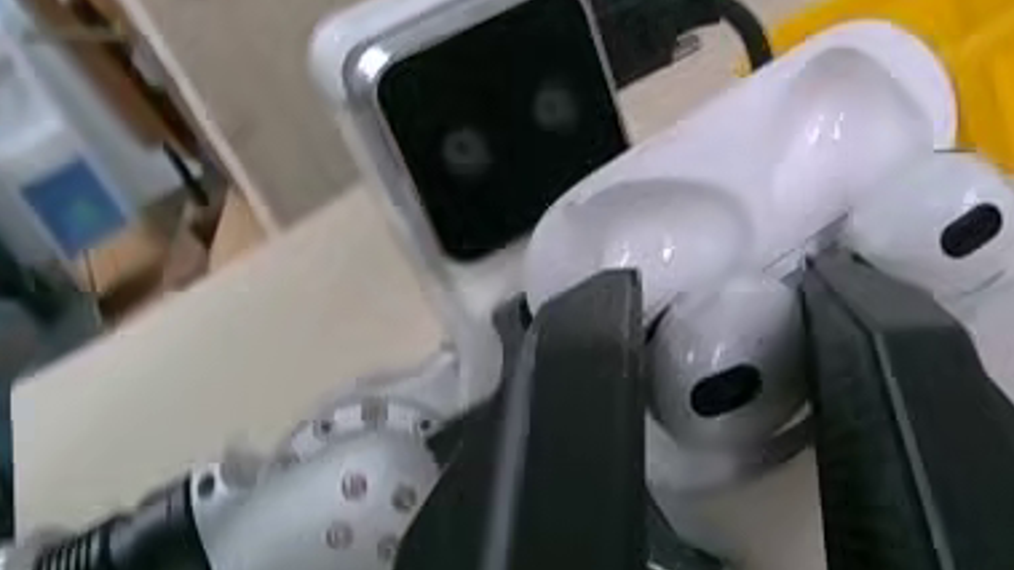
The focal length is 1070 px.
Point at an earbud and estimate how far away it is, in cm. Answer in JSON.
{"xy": [940, 223], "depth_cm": 11.1}
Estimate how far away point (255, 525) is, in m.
0.246
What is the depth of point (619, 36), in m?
0.221
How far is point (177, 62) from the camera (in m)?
0.915
